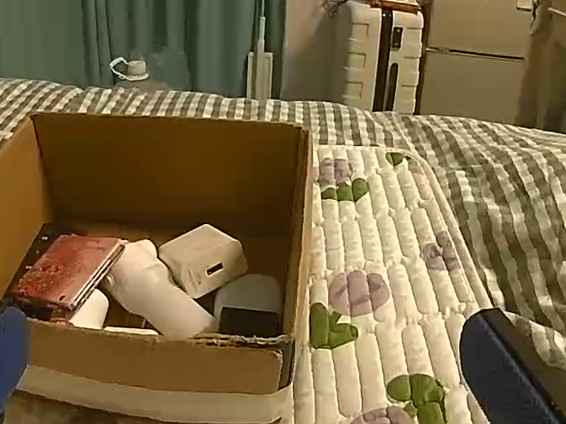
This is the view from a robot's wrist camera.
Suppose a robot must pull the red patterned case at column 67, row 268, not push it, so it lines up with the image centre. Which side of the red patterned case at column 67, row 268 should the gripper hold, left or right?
right
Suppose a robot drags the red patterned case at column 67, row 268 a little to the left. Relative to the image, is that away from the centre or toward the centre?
away from the centre
